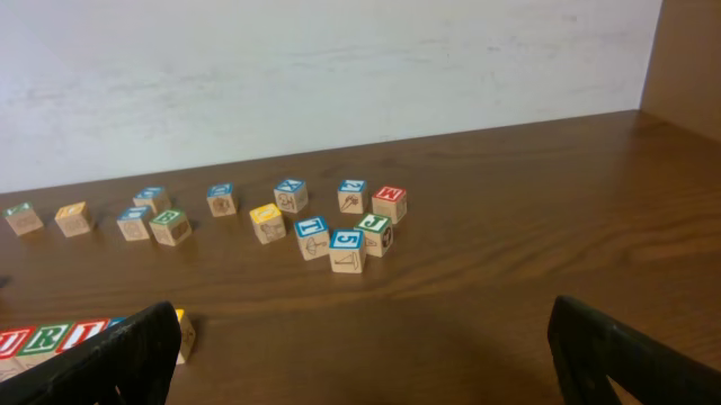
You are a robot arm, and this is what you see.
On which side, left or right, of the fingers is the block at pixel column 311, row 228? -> left
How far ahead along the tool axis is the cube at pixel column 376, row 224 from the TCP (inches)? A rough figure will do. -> 10
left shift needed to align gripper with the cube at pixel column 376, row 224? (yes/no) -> no
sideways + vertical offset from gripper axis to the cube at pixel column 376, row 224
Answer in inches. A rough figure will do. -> right 1, down 4
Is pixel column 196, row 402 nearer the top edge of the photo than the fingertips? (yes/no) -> no
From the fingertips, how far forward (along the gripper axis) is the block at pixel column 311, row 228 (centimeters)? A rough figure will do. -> 25
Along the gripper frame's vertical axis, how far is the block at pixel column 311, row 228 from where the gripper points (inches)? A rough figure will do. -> down 4
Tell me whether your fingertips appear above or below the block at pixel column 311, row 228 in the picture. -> below
